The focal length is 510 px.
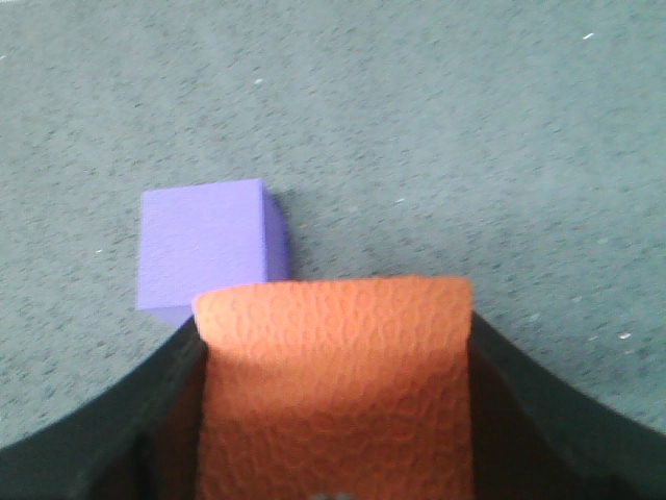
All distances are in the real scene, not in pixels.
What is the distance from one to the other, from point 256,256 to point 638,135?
23.5cm

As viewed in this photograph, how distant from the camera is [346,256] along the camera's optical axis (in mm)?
294

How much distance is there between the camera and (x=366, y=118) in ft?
1.078

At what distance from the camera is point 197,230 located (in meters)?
0.245

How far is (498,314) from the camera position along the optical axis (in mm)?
273

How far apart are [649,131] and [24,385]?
0.387 meters

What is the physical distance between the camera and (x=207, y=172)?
0.326 metres

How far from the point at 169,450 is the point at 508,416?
0.175 ft

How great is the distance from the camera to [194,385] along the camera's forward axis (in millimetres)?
92

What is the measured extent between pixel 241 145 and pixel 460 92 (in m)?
0.145

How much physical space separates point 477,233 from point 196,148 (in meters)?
0.185

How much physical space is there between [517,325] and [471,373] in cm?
18.8

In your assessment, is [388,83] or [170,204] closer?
[170,204]

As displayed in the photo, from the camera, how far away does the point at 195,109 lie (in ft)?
1.135

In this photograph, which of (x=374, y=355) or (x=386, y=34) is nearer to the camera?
(x=374, y=355)

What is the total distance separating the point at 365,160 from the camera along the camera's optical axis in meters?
0.317

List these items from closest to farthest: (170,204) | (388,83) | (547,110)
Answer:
(170,204) → (547,110) → (388,83)

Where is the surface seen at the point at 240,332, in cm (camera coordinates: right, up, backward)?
(-1.8, -2.1, -10.0)

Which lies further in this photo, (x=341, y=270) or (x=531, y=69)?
(x=531, y=69)

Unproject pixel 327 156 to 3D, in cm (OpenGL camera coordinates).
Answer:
(-0.4, 4.4, -32.1)

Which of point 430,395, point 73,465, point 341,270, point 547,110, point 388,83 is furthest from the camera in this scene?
point 388,83

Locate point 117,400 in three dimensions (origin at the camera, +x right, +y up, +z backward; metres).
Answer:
(-0.033, -0.027, -0.079)

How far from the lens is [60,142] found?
349mm
